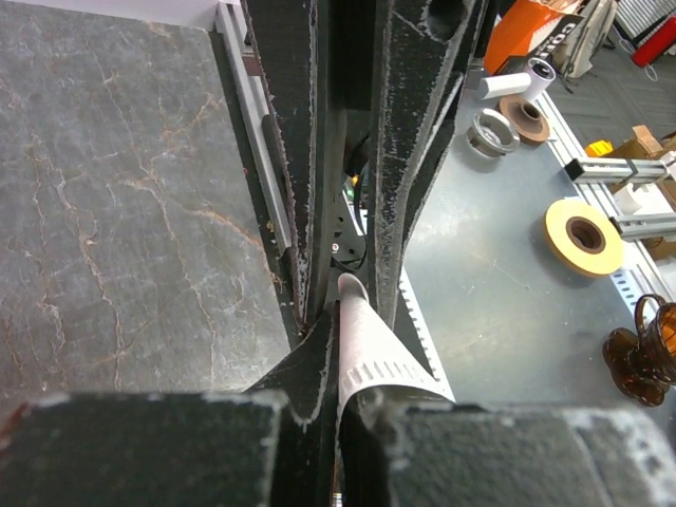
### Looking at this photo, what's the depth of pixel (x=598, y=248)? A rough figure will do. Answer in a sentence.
It's roughly 0.61 m from the lens.

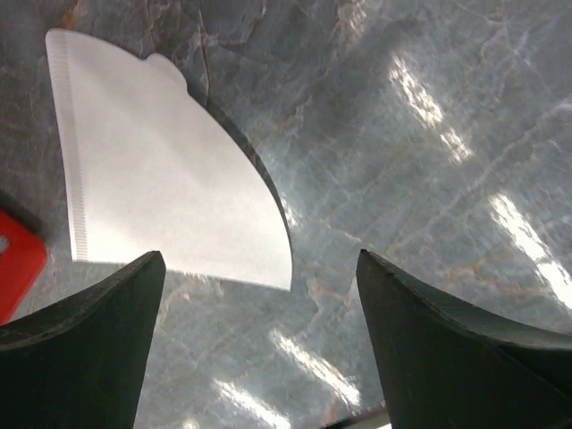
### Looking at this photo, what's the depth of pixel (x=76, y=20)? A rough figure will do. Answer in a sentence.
It's roughly 0.14 m from the lens.

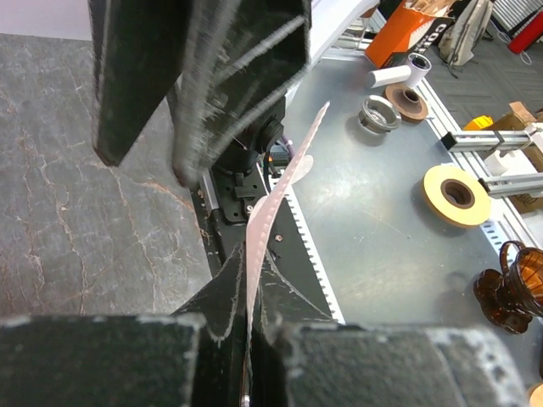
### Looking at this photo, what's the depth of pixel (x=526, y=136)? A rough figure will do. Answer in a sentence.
It's roughly 0.83 m from the lens.

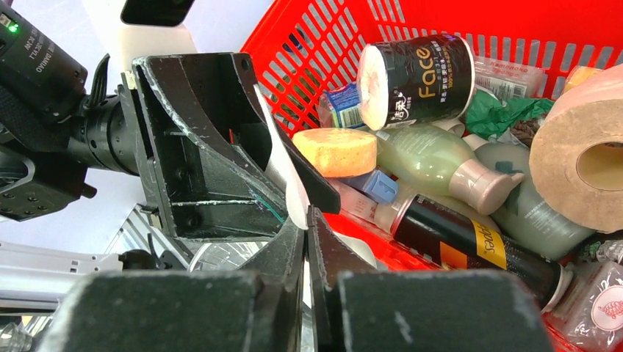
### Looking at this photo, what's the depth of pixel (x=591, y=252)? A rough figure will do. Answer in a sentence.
It's roughly 0.29 m from the lens.

